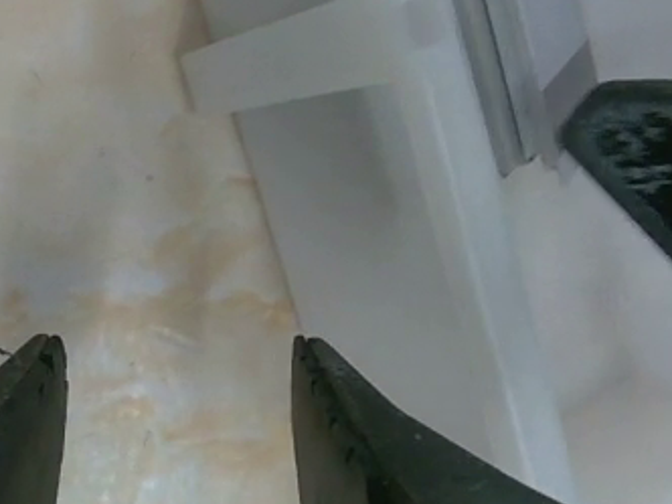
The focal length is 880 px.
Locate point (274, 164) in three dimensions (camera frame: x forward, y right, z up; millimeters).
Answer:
(192, -14, 19)

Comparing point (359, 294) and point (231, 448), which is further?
point (231, 448)

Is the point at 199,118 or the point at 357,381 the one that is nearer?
the point at 357,381

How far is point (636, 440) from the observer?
0.243 m

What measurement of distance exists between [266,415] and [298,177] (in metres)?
0.059

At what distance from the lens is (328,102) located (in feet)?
0.532

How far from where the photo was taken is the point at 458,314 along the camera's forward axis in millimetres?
143

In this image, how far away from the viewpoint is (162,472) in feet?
0.636

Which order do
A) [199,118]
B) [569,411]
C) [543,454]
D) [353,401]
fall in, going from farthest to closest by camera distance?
[569,411], [199,118], [543,454], [353,401]

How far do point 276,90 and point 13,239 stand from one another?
63mm

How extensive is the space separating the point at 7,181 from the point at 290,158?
0.194 ft

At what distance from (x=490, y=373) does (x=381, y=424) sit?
42 mm

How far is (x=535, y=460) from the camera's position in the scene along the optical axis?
146mm

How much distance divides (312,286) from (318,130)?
43mm

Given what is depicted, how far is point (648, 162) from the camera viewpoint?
5.11 inches

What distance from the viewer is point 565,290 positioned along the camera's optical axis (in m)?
0.258

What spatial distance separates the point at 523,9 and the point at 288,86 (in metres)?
0.045

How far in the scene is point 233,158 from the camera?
0.654ft

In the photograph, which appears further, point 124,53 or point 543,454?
point 124,53

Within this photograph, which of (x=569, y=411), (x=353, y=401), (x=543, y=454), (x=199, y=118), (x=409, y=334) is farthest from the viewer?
(x=569, y=411)

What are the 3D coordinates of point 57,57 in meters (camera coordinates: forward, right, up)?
(0.175, -0.058, 0.041)

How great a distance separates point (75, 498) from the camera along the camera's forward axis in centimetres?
18.3

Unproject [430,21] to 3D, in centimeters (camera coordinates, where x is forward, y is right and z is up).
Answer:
(12.9, 1.3, 3.3)
